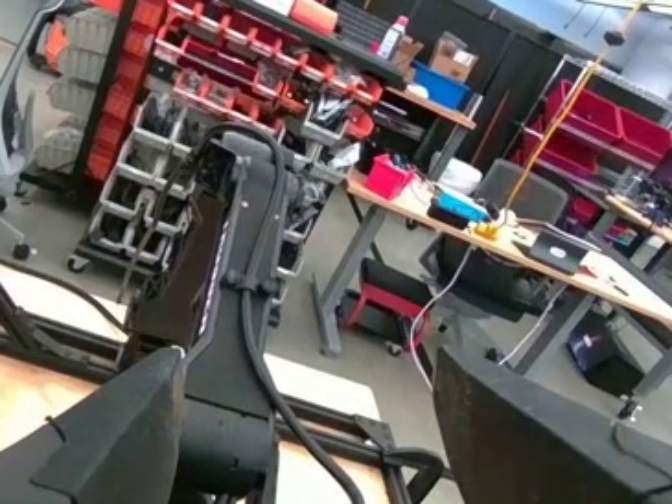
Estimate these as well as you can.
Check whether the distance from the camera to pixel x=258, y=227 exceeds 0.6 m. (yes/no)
No
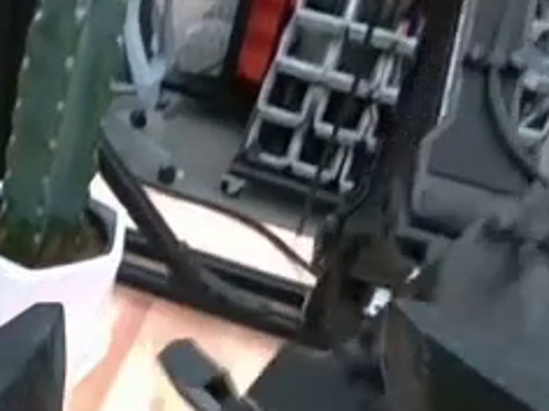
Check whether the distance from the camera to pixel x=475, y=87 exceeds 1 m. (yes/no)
No
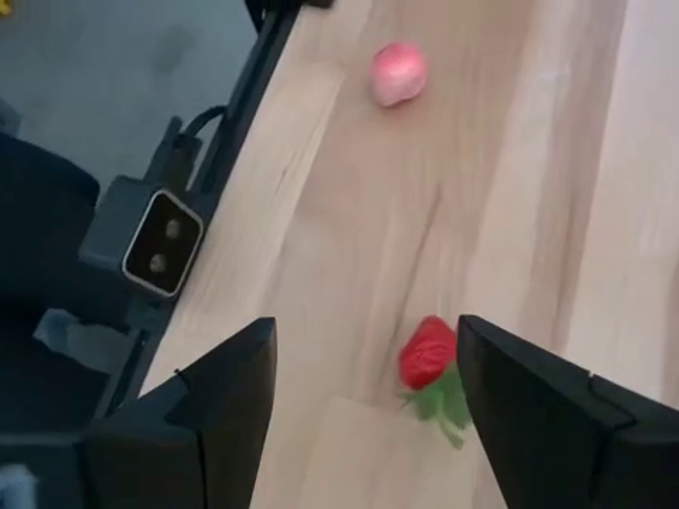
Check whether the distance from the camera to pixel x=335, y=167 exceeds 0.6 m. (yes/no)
No
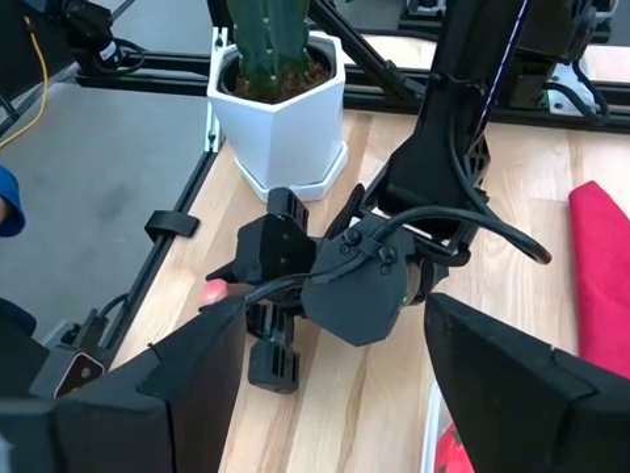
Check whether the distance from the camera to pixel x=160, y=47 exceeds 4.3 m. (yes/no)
No
